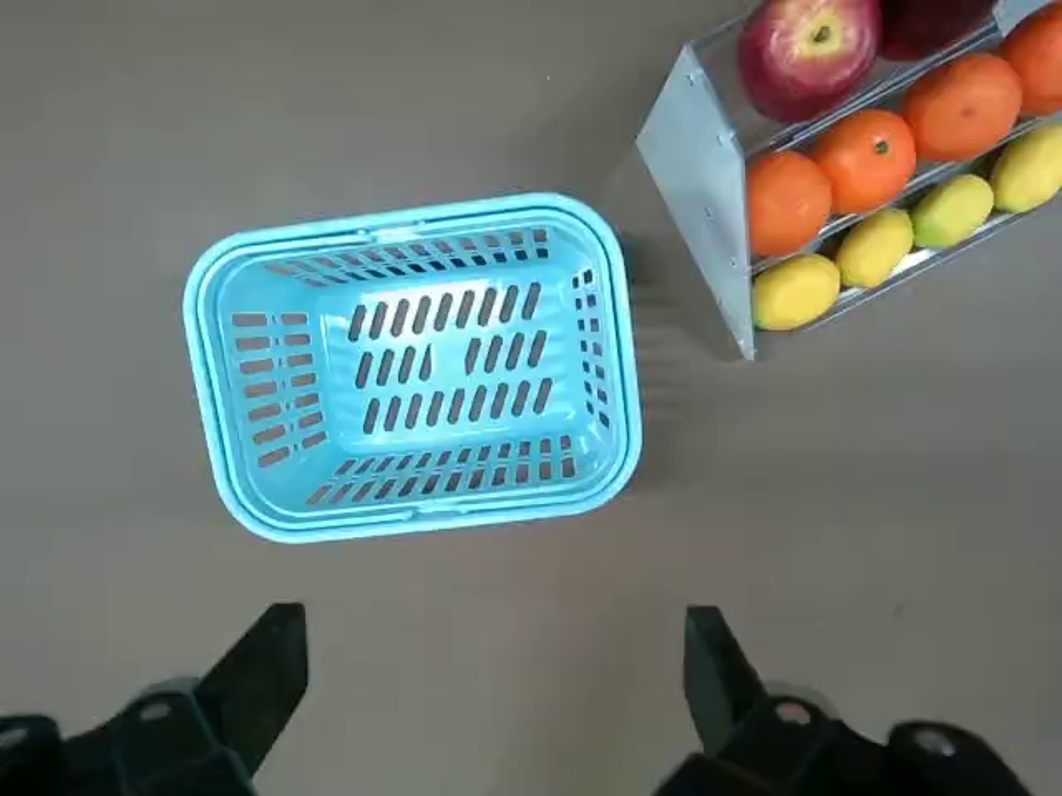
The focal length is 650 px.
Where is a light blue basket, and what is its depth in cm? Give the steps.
Location: (409, 226)
Edges: (197, 398), (634, 343)
Apparent span = √((634 − 197)² + (398 − 343)²) = 440 px
True span ≈ 32.1 cm
Distance from the camera = focal length × true span / apparent span = 650 × 32.1 / 440 = 47.4 cm
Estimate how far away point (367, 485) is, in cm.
55.5
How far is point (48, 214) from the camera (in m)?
0.64
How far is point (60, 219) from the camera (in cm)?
63.6
